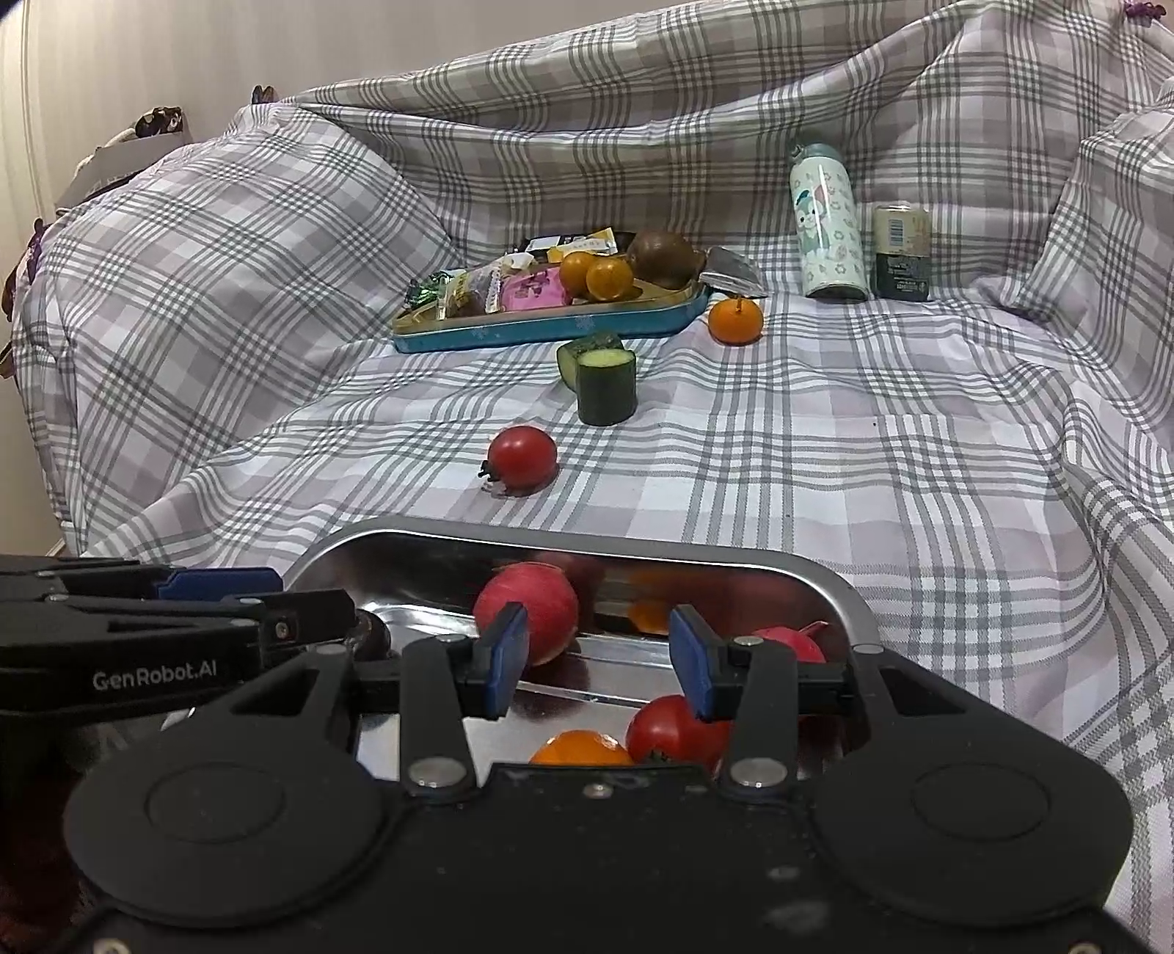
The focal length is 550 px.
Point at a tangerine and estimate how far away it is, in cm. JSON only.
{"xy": [736, 320], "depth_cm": 39.1}
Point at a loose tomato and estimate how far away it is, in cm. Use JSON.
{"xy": [523, 457], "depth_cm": 27.6}
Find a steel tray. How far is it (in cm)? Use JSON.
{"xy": [822, 580], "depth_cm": 19.2}
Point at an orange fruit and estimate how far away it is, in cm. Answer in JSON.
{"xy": [580, 749], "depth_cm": 15.0}
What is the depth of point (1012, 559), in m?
0.189
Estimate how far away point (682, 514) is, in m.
0.249
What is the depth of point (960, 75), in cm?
32.7
